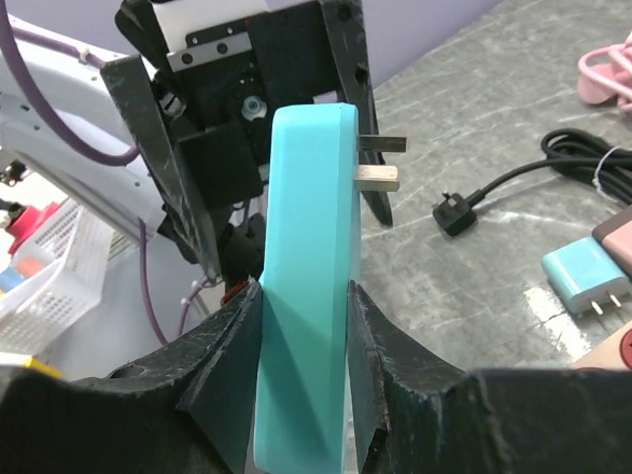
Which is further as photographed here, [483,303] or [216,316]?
[483,303]

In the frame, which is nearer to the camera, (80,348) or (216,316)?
(216,316)

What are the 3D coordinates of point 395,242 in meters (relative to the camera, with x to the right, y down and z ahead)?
(0.088, 0.007, 0.468)

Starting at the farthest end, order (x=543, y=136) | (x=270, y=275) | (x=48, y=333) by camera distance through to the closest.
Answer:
(x=48, y=333) > (x=543, y=136) > (x=270, y=275)

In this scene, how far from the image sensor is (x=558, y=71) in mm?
489

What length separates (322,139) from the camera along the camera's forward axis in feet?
0.489

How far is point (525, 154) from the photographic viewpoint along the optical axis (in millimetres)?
439

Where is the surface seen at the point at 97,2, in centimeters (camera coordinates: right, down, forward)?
(-31.3, -33.5, 60.4)

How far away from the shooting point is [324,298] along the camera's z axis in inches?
5.60

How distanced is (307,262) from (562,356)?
0.835ft

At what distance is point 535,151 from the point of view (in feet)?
1.430

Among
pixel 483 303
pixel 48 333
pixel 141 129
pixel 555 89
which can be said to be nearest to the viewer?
pixel 141 129

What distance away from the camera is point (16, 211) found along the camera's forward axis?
127.9 cm

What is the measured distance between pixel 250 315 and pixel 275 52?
0.541ft

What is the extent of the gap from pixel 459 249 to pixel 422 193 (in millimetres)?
102

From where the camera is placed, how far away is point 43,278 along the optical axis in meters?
0.782

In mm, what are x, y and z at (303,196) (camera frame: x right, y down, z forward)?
(-4, -14, 147)

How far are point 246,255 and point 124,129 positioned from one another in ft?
0.754

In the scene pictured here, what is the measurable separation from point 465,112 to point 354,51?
367 mm

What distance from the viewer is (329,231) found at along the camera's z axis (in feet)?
0.475

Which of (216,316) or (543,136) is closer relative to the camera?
(216,316)

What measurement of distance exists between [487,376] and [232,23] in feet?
0.787

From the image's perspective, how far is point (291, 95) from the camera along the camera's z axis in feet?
0.805
